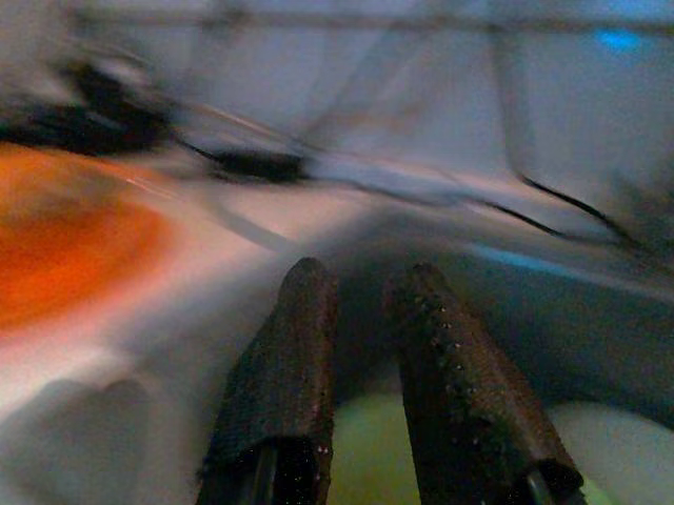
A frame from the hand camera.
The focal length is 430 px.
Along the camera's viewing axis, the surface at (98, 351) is 0.227 m out.
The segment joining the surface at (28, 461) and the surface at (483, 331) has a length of 0.184 m.
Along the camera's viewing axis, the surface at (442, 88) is 0.435 m out.
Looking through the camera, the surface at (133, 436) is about 0.179 m away.
